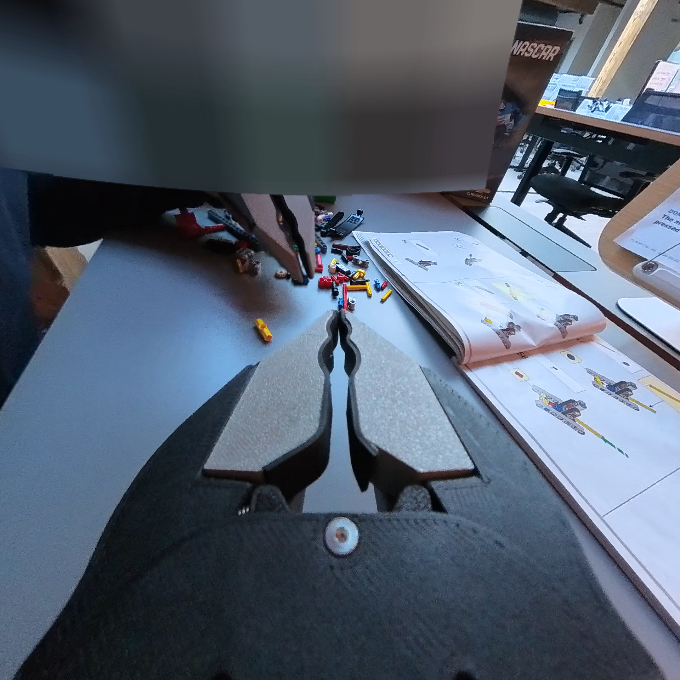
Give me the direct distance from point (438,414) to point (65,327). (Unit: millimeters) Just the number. 296
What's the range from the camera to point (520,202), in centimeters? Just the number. 219.1
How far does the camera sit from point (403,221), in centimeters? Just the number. 49.4
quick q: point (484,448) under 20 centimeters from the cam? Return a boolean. True
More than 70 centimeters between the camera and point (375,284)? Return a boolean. False
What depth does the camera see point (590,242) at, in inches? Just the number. 93.8
